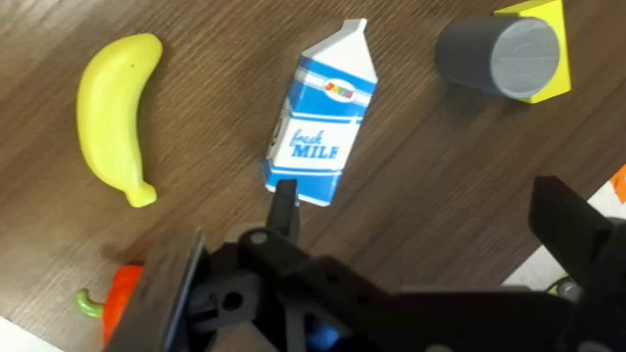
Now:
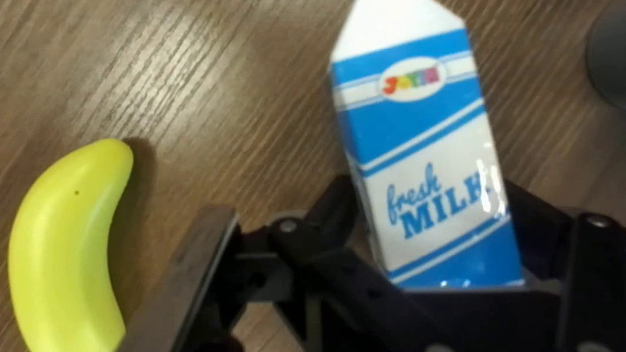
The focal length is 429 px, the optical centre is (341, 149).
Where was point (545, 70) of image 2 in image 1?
[415, 48]
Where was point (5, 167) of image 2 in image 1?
[59, 36]
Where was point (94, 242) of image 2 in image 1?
[134, 98]
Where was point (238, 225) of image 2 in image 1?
on the gripper
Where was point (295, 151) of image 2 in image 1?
[265, 66]
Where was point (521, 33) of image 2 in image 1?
[407, 24]
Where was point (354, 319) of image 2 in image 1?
on the gripper
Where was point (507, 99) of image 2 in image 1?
[391, 61]
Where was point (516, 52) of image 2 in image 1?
[402, 35]
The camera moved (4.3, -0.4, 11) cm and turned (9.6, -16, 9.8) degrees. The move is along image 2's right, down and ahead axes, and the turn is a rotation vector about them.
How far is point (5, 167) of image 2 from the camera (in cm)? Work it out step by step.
In image 1: (59, 36)
Lens distortion: small
Without the rotation = (59, 36) rotated by (-9.6, 16, -9.8) degrees = (204, 152)
Disparity in x = 204 - 5 = 199 px
Pixels from centre = 204 - 341 = -137 px
Depth = (focal length * move right - pixels from centre * move ahead) / disparity = (429 * 4.3 - (-137) * 11) / 199 = (1844.7 - (-1507)) / 199 = 3351.7 / 199 = 16.8 cm
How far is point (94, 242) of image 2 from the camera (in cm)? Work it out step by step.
In image 1: (134, 98)
Lens distortion: small
Without the rotation = (134, 98) rotated by (-9.6, 16, -9.8) degrees = (268, 195)
Disparity in x = 268 - 94 = 174 px
Pixels from centre = 268 - 341 = -73 px
Depth = (focal length * move right - pixels from centre * move ahead) / disparity = (429 * 4.3 - (-73) * 11) / 174 = (1844.7 - (-803)) / 174 = 2647.7 / 174 = 15.2 cm
